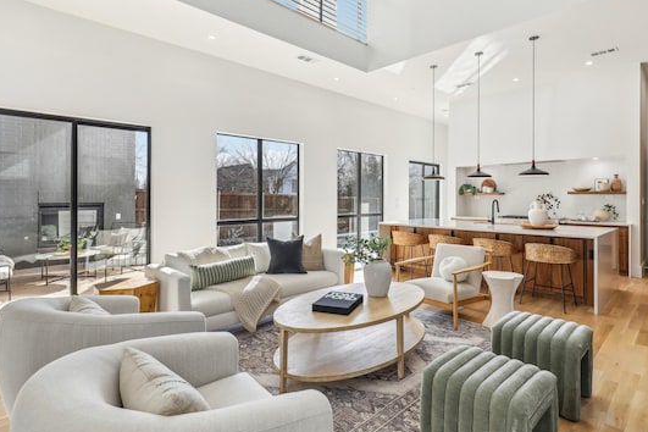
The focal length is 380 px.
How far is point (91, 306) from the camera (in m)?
2.074
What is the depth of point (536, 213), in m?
5.305
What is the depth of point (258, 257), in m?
4.508
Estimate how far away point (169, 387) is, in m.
1.229
